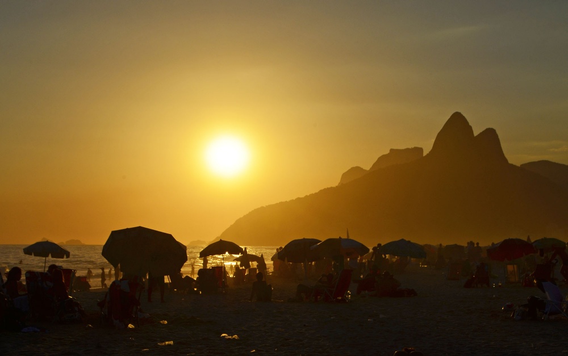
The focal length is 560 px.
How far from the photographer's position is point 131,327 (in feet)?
36.5

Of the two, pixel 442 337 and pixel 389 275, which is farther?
pixel 389 275

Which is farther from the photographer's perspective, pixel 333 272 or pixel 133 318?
pixel 333 272

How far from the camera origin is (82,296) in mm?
19562

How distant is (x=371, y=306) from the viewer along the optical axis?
15.2 meters

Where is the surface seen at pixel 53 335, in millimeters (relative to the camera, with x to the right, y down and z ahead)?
(-4194, 2865, 10125)

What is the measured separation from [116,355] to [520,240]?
15.2 metres

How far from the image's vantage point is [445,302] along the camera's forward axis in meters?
16.0

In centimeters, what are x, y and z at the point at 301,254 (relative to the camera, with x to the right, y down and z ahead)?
(77, 330, 2408)

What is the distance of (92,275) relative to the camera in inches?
1940

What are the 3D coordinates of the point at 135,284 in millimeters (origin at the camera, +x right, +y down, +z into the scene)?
(-3381, 2431, 12656)

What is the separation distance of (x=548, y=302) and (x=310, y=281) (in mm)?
15710

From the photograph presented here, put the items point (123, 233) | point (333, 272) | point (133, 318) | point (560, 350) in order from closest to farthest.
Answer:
point (560, 350) → point (133, 318) → point (123, 233) → point (333, 272)

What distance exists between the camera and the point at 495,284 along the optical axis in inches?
837

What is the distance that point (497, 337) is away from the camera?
9.88m

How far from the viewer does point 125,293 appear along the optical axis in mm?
11492

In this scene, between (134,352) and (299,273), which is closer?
(134,352)

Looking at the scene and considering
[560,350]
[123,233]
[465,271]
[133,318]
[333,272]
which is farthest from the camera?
[465,271]

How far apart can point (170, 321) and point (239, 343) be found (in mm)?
3203

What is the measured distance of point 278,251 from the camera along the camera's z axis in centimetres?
2770

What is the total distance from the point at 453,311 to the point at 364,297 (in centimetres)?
452

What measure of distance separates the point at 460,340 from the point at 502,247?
10.5 metres

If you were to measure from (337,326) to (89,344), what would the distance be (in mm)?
4949
